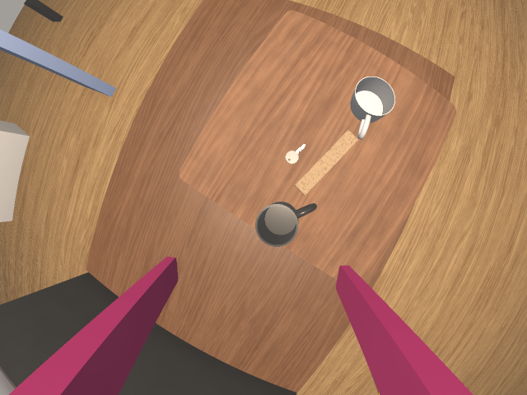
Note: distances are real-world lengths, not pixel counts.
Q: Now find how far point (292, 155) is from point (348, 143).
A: 4.7in
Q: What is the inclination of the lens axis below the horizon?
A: 82°
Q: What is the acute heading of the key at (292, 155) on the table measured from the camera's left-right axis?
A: 43°
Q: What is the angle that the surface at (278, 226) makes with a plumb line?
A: 90°
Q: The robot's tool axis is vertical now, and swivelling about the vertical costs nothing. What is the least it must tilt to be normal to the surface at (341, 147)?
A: 0°
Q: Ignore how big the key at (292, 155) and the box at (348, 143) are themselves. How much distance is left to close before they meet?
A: 1.2in
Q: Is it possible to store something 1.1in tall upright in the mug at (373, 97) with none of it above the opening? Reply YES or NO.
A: YES
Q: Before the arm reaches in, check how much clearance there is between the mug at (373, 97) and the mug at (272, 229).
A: 5.5in
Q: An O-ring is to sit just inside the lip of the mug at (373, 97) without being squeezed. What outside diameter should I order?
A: 2.9in
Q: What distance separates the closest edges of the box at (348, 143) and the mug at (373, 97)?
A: 0.6in
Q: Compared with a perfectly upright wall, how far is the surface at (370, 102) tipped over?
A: 90°
